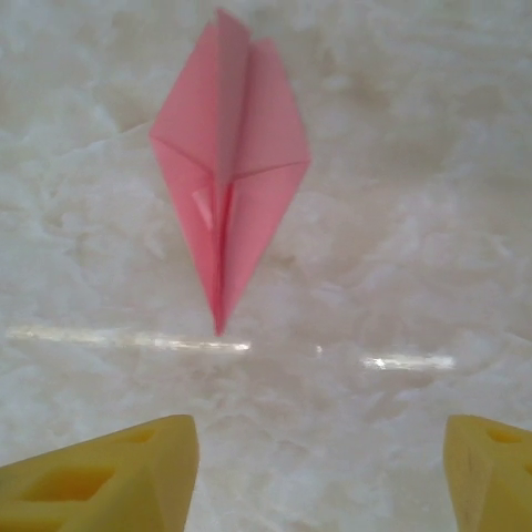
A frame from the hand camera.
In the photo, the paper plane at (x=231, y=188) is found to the left of the gripper.
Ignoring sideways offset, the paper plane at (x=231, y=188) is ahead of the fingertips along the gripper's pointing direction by 0.213 m.
